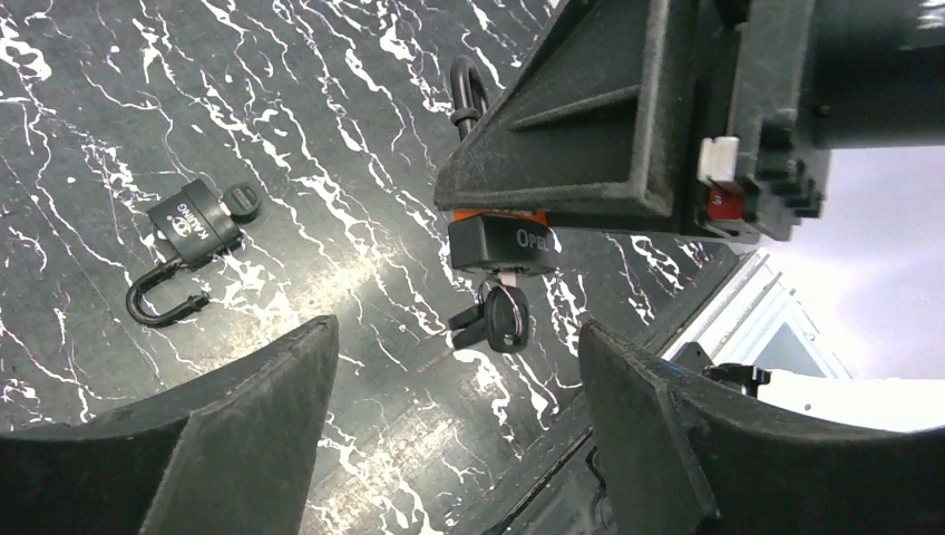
1. Scanning the picture left to right like English text, which would you reach first, the black padlock seen at x=195, y=222 or the key seen at x=506, y=303?
the black padlock
2. Tallying items from right to left across the image, does the black padlock seen at x=195, y=222 get tallied before the key seen at x=506, y=303?
no
3. With one ping from a sonar on the camera, would it pick up the echo off the black padlock seen at x=195, y=222 before the one off the key seen at x=506, y=303?
no
